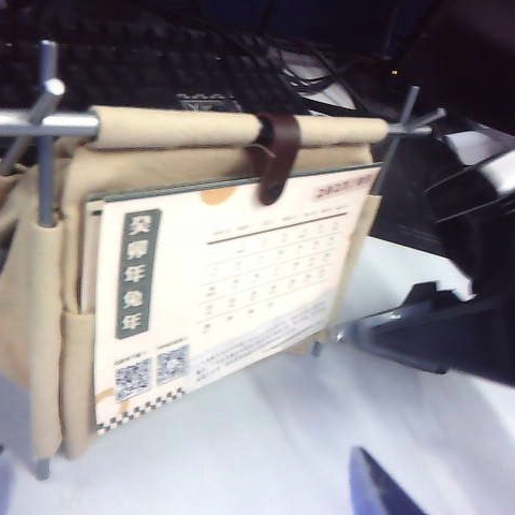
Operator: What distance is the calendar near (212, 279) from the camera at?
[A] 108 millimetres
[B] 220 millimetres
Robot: B
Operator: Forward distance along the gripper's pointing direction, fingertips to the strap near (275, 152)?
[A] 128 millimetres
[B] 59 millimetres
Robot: A
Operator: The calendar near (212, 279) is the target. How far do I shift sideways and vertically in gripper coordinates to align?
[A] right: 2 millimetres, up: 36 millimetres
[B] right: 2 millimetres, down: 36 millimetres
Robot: B
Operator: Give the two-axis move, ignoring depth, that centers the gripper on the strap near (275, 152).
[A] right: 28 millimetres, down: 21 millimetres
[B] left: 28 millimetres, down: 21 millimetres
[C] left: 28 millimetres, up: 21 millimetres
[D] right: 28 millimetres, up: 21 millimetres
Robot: D
